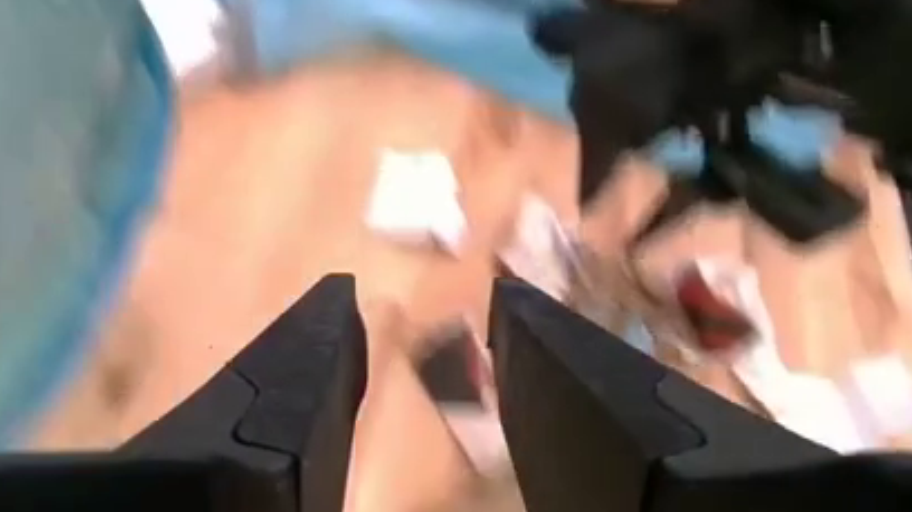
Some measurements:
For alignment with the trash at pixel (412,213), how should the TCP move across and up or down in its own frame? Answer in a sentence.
Move 0.024 m to the right and 0.133 m down.
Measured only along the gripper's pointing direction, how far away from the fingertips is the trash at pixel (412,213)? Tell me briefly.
The trash at pixel (412,213): 0.369 m.
